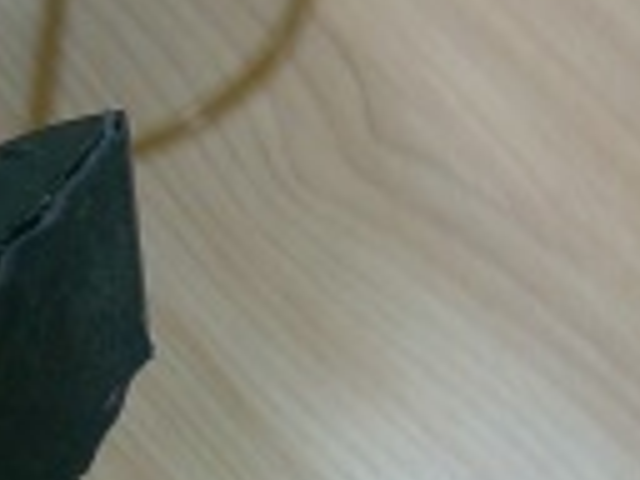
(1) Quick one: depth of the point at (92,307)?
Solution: approximately 3.6 inches
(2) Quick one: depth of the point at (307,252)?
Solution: approximately 11.6 inches
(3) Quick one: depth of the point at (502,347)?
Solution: approximately 11.0 inches
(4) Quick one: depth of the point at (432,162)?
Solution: approximately 12.0 inches
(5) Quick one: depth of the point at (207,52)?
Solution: approximately 12.7 inches
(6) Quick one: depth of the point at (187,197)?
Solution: approximately 11.9 inches
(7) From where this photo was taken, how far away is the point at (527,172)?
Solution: approximately 11.9 inches
